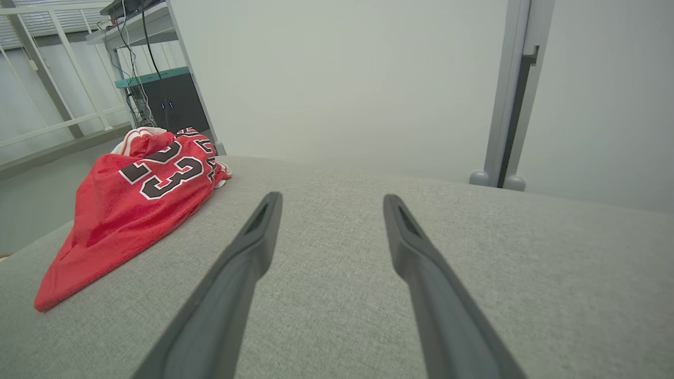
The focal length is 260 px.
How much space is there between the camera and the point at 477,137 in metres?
0.552

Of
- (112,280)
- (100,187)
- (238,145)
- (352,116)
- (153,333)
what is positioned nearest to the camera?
(153,333)

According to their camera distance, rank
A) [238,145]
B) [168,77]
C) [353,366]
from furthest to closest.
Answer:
[168,77], [238,145], [353,366]

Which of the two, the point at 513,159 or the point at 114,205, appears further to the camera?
the point at 513,159

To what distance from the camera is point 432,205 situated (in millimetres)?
296

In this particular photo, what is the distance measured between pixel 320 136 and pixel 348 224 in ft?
1.765

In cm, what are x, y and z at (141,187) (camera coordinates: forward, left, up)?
(32.2, 24.5, -0.1)

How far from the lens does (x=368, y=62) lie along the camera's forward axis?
594 mm

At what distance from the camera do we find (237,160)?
55.4cm

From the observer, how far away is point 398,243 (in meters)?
0.084

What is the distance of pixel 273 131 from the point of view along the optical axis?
86.9cm

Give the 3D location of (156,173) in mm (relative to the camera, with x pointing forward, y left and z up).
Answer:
(334, 235, 17)

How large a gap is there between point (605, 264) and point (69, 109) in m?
3.240

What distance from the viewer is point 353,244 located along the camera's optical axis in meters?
0.249

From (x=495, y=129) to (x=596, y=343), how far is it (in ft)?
1.552

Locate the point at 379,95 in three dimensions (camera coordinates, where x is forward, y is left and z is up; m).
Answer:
(0.620, -0.108, 0.220)

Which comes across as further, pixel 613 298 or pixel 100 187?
pixel 100 187

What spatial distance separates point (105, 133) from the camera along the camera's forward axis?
229.6cm

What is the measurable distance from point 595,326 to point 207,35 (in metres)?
1.048

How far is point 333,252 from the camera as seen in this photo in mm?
243

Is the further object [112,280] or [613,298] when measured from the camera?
[112,280]

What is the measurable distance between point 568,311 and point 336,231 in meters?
0.191

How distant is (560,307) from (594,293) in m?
0.032
